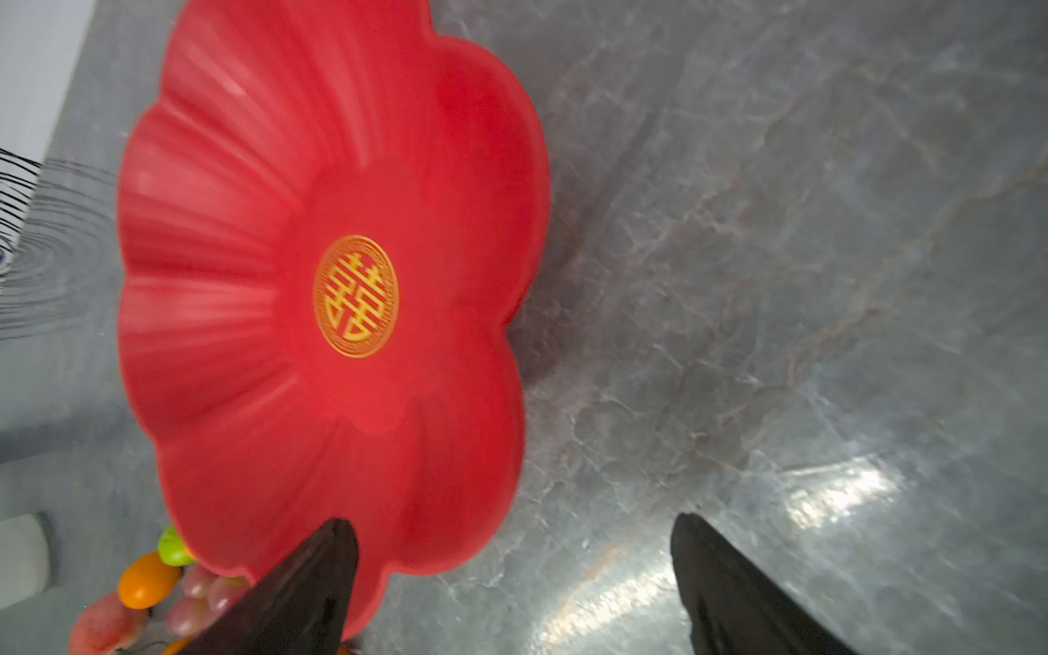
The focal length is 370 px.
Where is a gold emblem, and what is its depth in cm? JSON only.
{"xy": [355, 287], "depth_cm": 19.5}
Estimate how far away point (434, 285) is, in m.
0.173
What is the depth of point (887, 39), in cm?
10.5
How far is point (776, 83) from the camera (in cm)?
11.6
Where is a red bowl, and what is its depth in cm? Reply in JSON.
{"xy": [336, 173], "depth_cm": 19.6}
